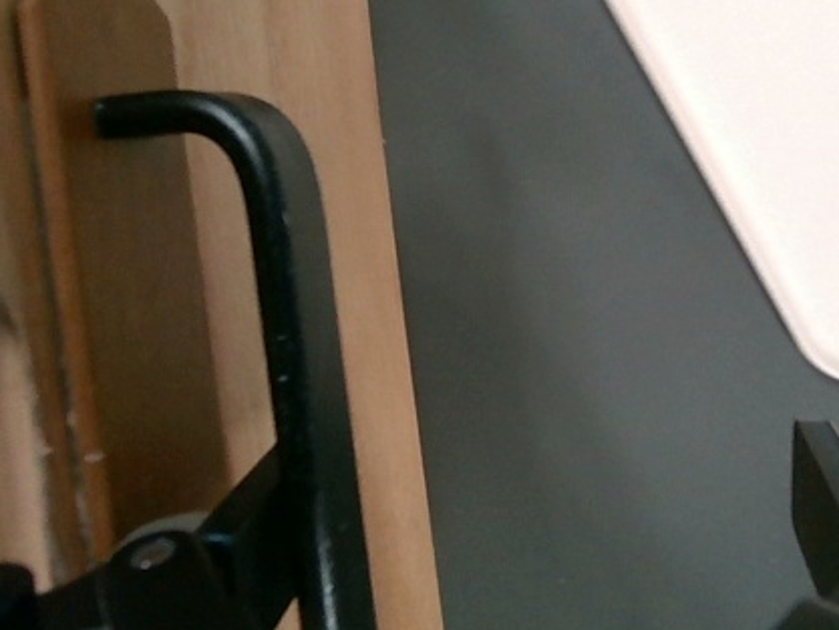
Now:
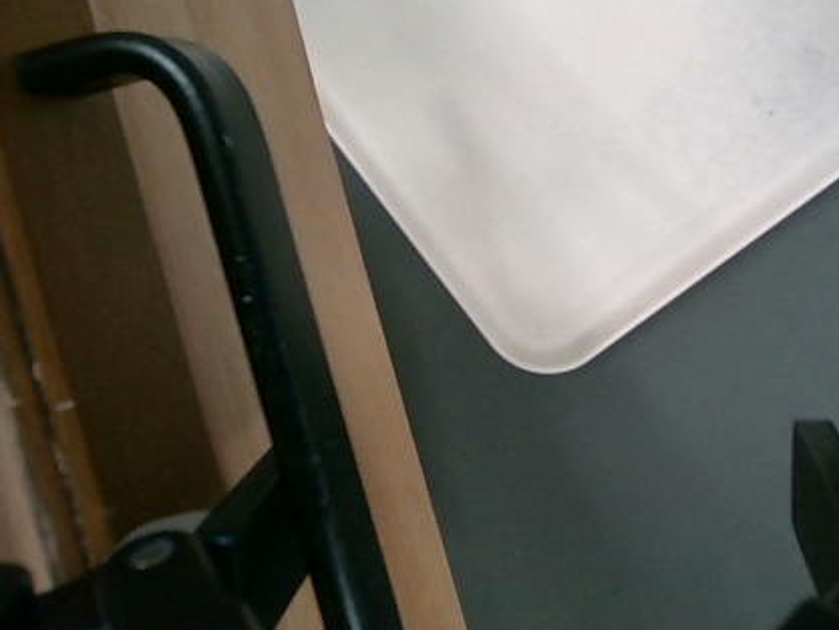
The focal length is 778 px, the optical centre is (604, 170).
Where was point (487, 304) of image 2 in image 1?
[796, 303]
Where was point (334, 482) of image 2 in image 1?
on the gripper
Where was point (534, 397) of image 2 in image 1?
[826, 405]
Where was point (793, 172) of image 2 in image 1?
out of view
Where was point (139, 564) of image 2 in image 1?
on the gripper
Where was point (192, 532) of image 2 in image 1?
on the gripper
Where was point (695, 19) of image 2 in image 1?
out of view
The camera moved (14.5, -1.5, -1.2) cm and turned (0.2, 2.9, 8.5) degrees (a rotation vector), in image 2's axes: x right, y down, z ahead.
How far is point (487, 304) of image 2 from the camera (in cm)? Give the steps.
Match in image 1: (796, 303)
Lens distortion: small
Without the rotation = (796, 303) rotated by (-0.2, -2.9, -8.5) degrees = (772, 278)
Shift in x = 772 − 487 = 285 px
Pixels from centre = 772 − 604 = 168 px
Depth = (focal length × move right − pixels from centre × move ahead) ÷ shift = (778 × 14.5 − 168 × (-1.2)) ÷ 285 = (11281 − (-201.6)) ÷ 285 = 11482.6 ÷ 285 = 40.3 cm
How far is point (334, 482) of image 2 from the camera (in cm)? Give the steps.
Match in image 1: it moves with the camera, so can't triangulate
Depth ≈ 12.3 cm
